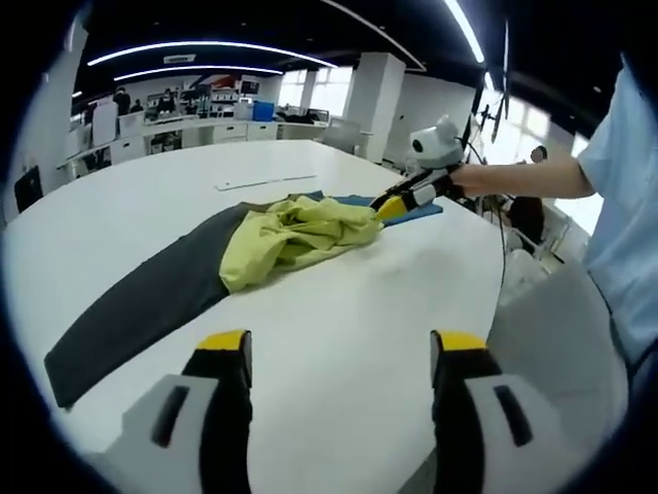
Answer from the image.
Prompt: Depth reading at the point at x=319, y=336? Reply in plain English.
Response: I'd estimate 0.204 metres.

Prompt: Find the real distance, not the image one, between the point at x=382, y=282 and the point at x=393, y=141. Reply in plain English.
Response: Looks like 5.217 metres.

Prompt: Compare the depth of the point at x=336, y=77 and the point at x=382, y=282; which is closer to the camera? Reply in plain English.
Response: The point at x=382, y=282, it seems.

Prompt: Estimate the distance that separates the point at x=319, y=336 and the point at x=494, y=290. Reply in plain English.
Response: About 0.334 metres.

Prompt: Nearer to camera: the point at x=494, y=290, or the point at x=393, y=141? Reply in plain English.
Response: The point at x=494, y=290, it seems.

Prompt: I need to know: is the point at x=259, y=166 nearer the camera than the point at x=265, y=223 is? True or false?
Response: False.

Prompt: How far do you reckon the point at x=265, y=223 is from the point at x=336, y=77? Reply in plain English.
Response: Estimated: 6.193 metres.

